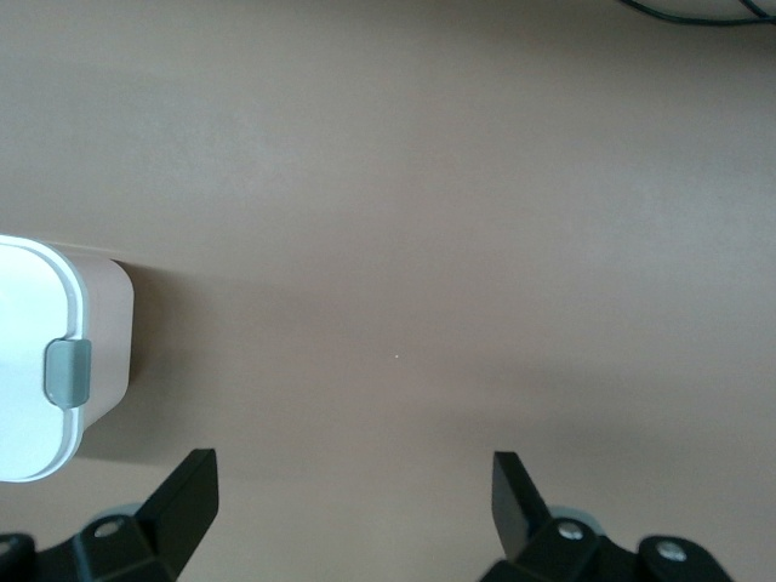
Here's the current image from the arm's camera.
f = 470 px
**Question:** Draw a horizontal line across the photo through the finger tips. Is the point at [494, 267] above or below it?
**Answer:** Above

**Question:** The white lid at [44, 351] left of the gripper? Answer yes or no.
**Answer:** Yes

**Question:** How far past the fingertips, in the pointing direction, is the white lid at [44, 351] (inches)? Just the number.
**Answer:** 10.5

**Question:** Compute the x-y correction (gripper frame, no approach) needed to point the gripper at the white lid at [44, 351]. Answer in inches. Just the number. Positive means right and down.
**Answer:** -12.1, 1.0

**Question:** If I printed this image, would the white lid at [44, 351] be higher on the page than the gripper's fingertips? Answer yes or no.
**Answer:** Yes

